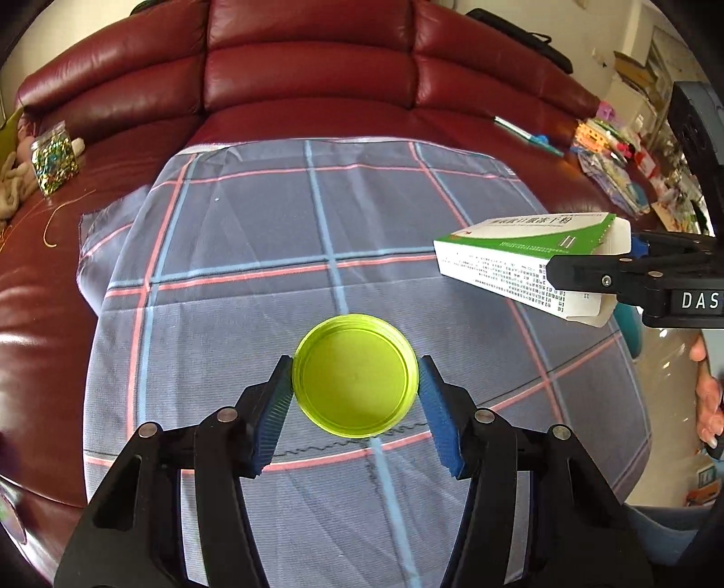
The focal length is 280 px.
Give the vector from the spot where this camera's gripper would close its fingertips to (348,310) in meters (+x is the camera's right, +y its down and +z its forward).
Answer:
(-0.004, -0.022, 0.084)

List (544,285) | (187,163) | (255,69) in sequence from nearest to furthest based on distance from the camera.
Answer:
(544,285), (187,163), (255,69)

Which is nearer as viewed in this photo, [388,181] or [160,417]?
[160,417]

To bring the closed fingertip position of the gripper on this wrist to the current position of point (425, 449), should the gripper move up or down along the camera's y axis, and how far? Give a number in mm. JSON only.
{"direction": "down", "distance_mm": 69}

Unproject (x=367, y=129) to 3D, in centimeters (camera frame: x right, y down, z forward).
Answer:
(3.0, -38.1, 56.7)

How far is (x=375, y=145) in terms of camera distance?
375 mm

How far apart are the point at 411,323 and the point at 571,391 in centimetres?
17.8

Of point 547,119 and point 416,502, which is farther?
point 547,119

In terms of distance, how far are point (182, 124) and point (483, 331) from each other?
830mm

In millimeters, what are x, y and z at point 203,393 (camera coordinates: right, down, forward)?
(-102, 68, 161)

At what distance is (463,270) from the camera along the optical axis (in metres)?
0.212

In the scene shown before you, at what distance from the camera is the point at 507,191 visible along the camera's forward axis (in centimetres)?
37.5

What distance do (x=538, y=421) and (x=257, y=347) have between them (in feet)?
0.761

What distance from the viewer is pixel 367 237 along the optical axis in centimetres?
26.5

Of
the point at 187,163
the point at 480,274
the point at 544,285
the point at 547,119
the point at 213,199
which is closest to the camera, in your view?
the point at 544,285

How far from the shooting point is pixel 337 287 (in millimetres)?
226

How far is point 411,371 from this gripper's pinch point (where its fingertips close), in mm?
29

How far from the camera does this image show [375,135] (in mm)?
549

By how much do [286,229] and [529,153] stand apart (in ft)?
2.934

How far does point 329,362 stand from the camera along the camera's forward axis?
0.400 ft

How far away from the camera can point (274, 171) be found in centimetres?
31.5

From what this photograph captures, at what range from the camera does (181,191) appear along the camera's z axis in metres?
0.276

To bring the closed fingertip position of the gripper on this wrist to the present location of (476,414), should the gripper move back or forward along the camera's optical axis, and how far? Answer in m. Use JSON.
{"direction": "back", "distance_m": 0.058}

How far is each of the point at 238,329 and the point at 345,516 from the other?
0.489 ft

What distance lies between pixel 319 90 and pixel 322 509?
93.8 centimetres

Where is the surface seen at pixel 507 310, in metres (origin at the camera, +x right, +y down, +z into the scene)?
(0.145, 0.016, 0.237)

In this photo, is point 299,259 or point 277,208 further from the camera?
point 277,208
